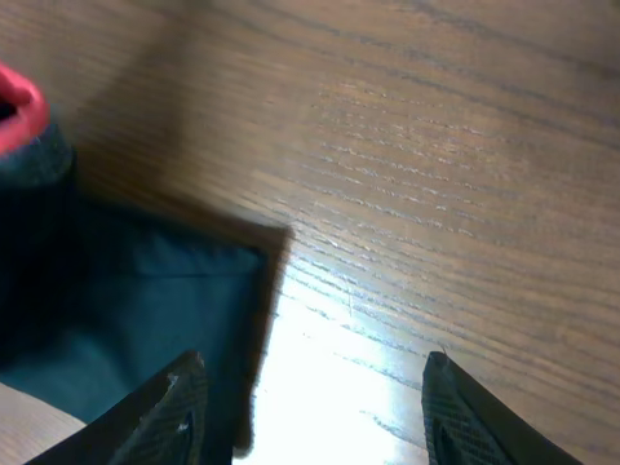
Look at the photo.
what sideways move puts the gripper in line with the garment @ (67, 289) in cm? Roughly is fine. Count right as positive.
Answer:
-17
In the approach direction, what's the distance between the fingertips and the garment @ (67, 289) in cm? Roughly is fine.
Answer:
17
